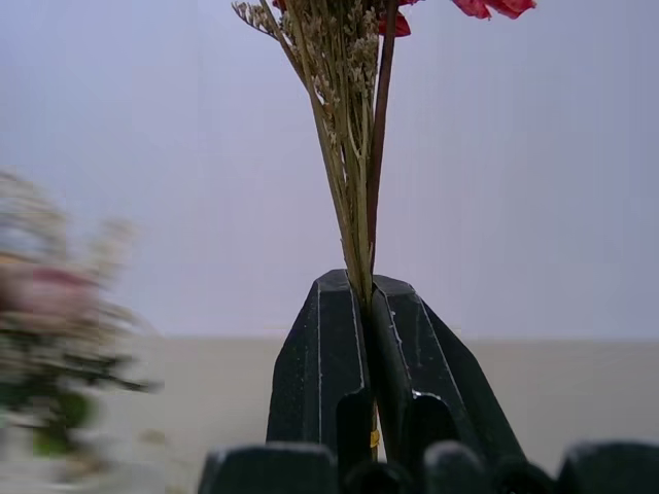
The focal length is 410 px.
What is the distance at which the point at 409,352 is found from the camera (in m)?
0.07

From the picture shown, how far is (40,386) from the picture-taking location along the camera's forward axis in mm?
257

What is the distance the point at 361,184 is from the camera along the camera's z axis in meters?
0.08

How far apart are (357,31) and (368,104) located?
18 mm

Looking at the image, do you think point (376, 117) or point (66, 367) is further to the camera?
point (66, 367)

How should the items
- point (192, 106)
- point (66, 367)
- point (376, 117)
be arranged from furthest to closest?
point (192, 106) → point (66, 367) → point (376, 117)

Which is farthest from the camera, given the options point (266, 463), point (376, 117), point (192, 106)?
point (192, 106)

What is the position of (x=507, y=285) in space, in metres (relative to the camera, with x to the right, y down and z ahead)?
(0.281, 0.063, 0.632)

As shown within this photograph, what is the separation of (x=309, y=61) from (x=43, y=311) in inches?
9.46

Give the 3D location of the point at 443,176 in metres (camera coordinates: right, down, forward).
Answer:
(0.176, -0.103, 0.612)

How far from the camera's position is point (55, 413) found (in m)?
0.26

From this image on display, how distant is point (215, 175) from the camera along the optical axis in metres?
0.70

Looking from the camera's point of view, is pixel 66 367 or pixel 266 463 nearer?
pixel 266 463

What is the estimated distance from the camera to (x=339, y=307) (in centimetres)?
7.5

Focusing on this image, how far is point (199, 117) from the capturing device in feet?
2.23

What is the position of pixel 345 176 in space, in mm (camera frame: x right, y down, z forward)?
(4, -14, 84)

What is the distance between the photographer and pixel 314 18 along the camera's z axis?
0.280 feet

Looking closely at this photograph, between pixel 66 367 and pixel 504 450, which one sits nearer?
pixel 504 450

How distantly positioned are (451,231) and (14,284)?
547 mm

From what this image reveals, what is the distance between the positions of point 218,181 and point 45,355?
488mm

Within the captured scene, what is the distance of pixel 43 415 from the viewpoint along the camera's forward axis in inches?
10.29

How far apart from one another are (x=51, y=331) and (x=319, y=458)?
0.27 meters

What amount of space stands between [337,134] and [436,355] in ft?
0.16
